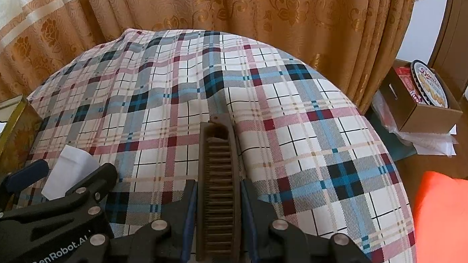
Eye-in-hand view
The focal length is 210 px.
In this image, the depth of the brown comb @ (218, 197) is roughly 110 mm.
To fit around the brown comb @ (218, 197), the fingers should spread 24 mm.
